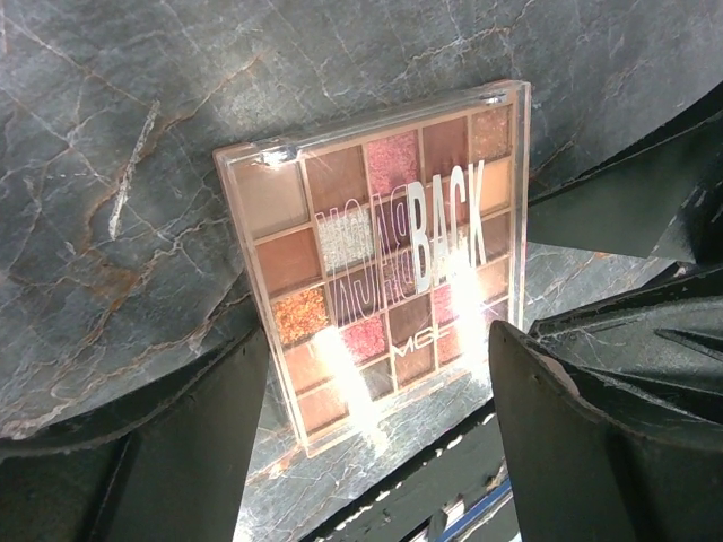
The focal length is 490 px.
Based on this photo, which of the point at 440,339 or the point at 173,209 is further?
the point at 440,339

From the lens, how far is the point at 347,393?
0.177 metres

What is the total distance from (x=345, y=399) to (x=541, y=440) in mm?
91

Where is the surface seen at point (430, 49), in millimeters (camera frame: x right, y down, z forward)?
(21, -66, 145)

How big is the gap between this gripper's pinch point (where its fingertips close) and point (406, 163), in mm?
53

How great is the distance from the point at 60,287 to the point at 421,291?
0.355 feet

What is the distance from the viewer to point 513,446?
0.117 m

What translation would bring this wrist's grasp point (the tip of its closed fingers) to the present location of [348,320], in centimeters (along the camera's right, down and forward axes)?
(-0.9, -0.3, 1.3)

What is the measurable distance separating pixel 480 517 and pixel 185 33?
0.263 m

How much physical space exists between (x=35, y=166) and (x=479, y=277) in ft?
0.463

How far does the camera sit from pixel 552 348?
0.452 feet

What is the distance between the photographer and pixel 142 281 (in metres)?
0.130

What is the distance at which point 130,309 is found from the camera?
13.1 centimetres

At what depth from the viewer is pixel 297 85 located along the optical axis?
0.130 meters

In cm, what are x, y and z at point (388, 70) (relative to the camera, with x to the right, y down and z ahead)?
(0.8, -5.8, 14.1)

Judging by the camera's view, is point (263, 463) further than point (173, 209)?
Yes

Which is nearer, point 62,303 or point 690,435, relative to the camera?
point 690,435

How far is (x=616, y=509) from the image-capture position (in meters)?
0.066

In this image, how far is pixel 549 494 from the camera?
0.303 ft

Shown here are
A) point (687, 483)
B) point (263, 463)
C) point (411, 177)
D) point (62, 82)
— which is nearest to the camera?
point (687, 483)

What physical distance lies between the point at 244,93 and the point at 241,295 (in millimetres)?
56

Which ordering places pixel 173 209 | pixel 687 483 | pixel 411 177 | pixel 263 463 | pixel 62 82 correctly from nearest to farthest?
pixel 687 483
pixel 62 82
pixel 173 209
pixel 411 177
pixel 263 463

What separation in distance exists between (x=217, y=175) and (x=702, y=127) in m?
0.151

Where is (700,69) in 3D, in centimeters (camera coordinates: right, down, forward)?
(15.5, -9.2, 21.5)

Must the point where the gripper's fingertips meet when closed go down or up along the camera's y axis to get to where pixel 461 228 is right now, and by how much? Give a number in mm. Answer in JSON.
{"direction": "up", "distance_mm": 34}

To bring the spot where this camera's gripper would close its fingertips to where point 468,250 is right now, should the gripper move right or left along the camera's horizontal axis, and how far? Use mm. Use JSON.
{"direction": "right", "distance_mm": 35}

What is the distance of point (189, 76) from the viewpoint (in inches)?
4.59
